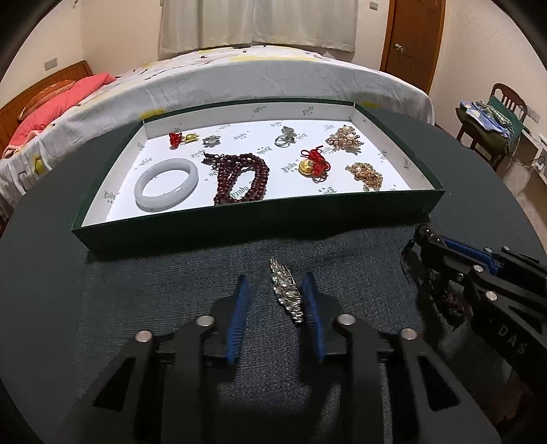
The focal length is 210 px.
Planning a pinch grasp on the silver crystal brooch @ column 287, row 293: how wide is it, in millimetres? Approx. 14 millimetres.
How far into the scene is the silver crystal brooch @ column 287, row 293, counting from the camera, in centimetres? Approx. 12.2 centimetres.
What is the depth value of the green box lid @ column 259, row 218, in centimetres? Approx. 13.4 centimetres.
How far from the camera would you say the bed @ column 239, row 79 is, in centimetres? Approx. 39.4 centimetres.
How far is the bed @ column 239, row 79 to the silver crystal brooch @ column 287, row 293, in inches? Approx. 19.1 inches.
